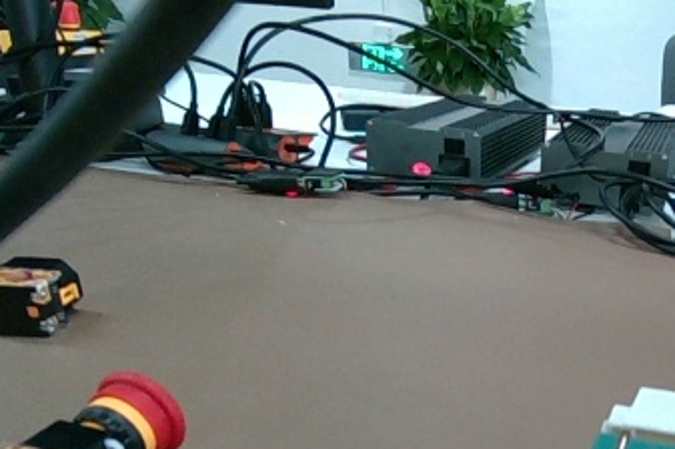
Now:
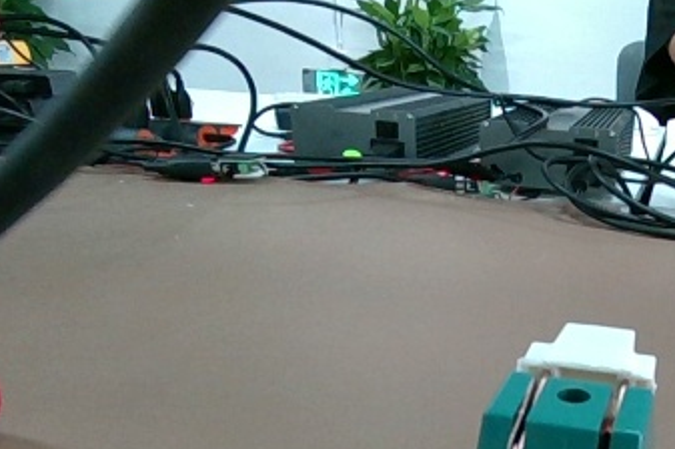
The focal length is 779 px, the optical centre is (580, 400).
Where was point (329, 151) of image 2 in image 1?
[400, 165]
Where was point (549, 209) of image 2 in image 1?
[604, 230]
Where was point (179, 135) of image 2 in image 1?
[262, 145]
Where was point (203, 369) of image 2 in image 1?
[326, 398]
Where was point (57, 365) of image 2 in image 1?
[208, 392]
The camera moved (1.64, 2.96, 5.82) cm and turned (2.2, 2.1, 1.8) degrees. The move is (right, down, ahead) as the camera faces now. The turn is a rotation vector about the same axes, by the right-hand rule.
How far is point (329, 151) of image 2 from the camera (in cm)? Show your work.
Match in image 1: (400, 165)
Lens distortion: small
With the camera's turn undone = (400, 165) rotated by (-2.2, -2.1, -1.8) degrees = (365, 201)
Parallax in y = 201 - 151 = 50 px
Pixels from centre = 201 - 400 = -199 px
Depth = (focal length × move down - pixels from centre × move ahead) / parallax = (779 × 2.96 - (-199) × 5.82) / 50 = (2305.84 - (-1158.18)) / 50 = 3464.02 / 50 = 69.3 cm
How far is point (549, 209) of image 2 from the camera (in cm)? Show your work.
Match in image 1: (604, 230)
Lens distortion: small
With the camera's turn undone = (604, 230) rotated by (-2.2, -2.1, -1.8) degrees = (571, 261)
Parallax in y = 261 - 209 = 52 px
Pixels from centre = 261 - 400 = -139 px
Depth = (focal length × move down - pixels from centre × move ahead) / parallax = (779 × 2.96 - (-139) × 5.82) / 52 = (2305.84 - (-808.98)) / 52 = 3114.82 / 52 = 59.9 cm
